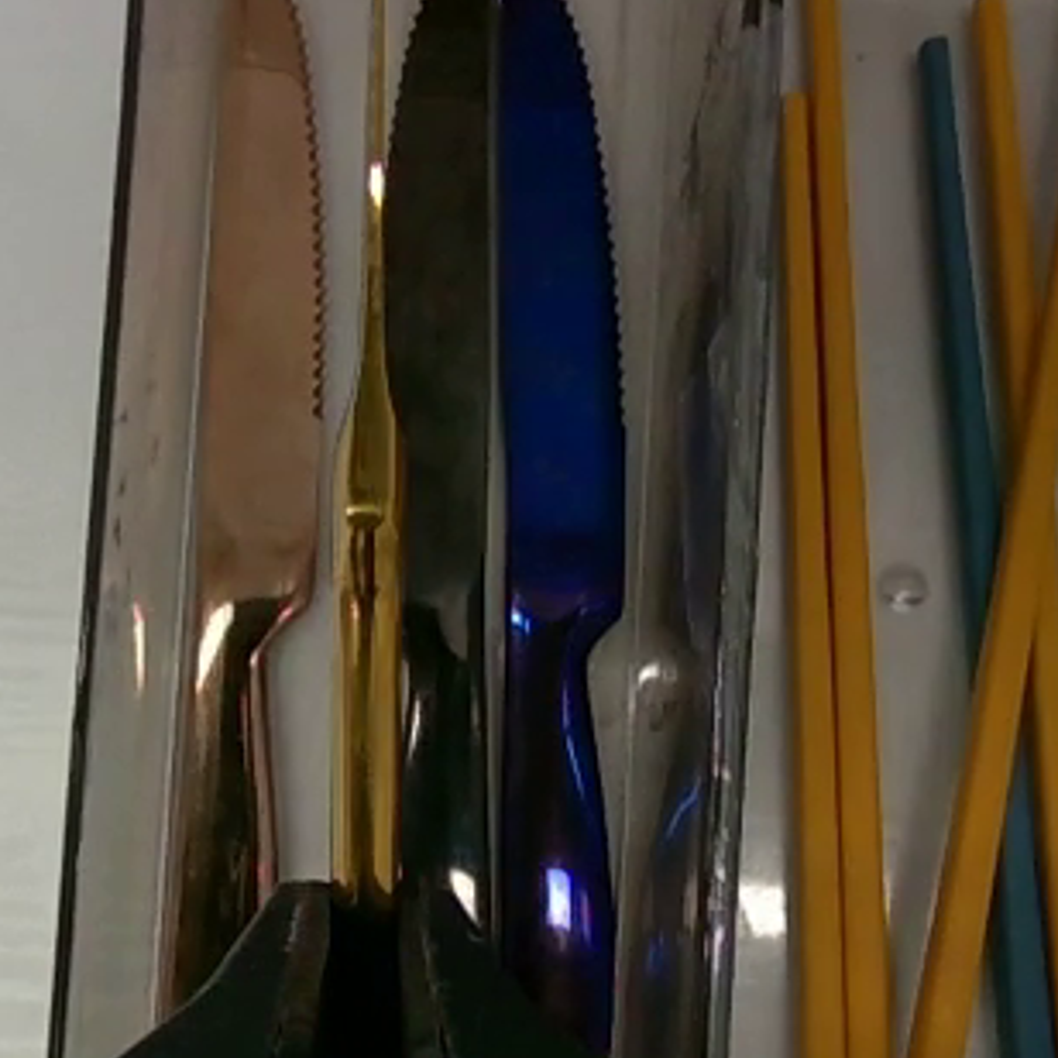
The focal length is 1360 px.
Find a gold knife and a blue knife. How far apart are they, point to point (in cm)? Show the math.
Gold knife: pixel (255, 523), depth ≈ 22.1 cm
Blue knife: pixel (554, 218), depth ≈ 22.0 cm
Difference in the image plane ≈ 7.0 cm
Depth difference = 22.1 - 22.0 = 0.1 cm
Distance = sqrt(difference in the image plane^2 + depth difference^2) = sqrt(7.0^2 + 0.1^2) = 7.0 cm
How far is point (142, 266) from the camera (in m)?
0.226
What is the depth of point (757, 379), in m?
0.215
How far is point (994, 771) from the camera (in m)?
0.207
